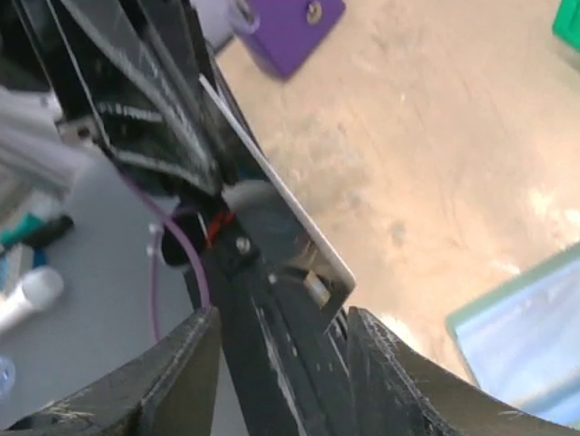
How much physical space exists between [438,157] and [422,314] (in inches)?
5.21

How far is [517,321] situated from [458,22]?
285 millimetres

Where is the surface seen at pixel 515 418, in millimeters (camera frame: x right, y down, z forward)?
(32, 29, 76)

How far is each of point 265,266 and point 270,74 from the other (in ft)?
0.78

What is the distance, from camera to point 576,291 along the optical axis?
0.33 m

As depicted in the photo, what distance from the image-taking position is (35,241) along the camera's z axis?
749mm

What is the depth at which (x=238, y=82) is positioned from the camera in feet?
2.19

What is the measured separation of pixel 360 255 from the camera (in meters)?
0.45

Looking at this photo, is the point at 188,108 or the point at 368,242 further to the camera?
the point at 368,242

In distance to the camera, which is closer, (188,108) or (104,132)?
(188,108)

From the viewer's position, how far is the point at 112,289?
63.0 cm

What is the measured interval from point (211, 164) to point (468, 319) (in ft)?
0.78

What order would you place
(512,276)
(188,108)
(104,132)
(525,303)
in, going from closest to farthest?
(188,108), (104,132), (525,303), (512,276)

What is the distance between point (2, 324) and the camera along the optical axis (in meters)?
0.71

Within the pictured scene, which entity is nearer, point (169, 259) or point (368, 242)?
point (368, 242)

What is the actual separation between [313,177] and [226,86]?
228 mm

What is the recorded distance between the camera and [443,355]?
37.1 cm

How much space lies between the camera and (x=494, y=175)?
1.336 ft

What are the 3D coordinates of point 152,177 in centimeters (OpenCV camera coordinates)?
(-11.7, -3.4, 46.9)

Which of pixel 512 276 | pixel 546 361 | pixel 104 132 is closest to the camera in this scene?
pixel 104 132

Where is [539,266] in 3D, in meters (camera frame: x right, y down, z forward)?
(0.164, 0.032, 0.356)

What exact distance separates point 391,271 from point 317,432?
134mm

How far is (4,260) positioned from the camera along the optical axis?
0.74m
